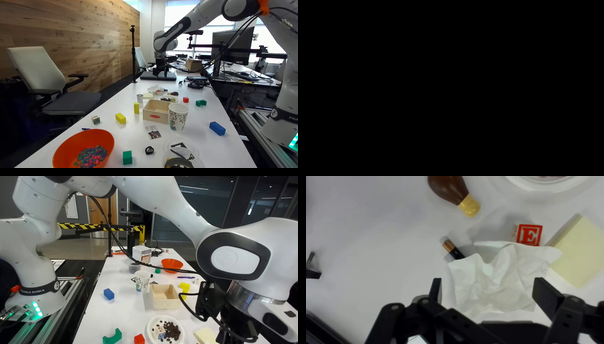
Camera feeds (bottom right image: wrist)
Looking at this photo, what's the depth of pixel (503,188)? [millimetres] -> The depth is 232 millimetres.
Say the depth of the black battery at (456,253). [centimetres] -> Its depth is about 25.9 centimetres.
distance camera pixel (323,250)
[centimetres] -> It's 28.7 centimetres away.
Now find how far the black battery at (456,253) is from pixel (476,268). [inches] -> Just about 1.5 inches.
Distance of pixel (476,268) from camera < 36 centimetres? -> Yes
